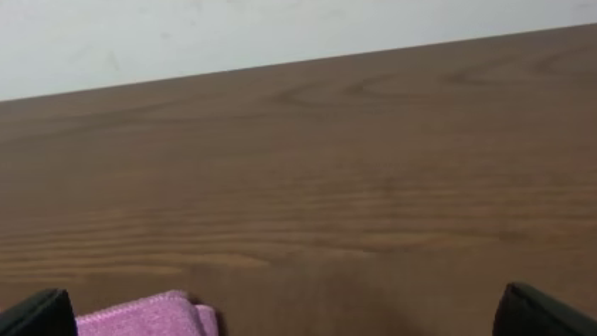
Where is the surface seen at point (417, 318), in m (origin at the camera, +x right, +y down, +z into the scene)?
(0.070, 0.089, 0.282)

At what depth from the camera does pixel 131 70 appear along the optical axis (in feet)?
2.072

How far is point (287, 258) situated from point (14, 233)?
249mm

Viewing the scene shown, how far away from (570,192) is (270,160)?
0.803 feet

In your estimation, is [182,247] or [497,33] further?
[497,33]

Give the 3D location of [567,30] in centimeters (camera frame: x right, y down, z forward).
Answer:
(33.8, -17.3, 58.3)

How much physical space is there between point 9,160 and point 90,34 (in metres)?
0.205

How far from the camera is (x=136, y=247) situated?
36.0 cm

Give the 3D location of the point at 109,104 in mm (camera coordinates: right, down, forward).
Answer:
(-248, -84, 589)

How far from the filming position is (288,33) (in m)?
0.602

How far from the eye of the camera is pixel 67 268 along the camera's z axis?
350 mm

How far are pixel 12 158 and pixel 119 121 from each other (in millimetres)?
125

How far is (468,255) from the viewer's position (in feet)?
1.033

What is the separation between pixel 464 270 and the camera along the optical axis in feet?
1.003

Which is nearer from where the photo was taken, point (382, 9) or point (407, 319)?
point (407, 319)

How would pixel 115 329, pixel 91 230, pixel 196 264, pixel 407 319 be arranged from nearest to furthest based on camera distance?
pixel 115 329
pixel 407 319
pixel 196 264
pixel 91 230

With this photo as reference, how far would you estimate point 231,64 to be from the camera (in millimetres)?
626

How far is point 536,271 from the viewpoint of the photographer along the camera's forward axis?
11.73 inches

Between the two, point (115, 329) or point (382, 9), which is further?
point (382, 9)

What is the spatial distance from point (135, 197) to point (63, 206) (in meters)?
0.070

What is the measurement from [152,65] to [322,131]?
0.299 meters

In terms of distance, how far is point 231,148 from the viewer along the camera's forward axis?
462 mm

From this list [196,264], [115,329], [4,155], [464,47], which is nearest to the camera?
[115,329]
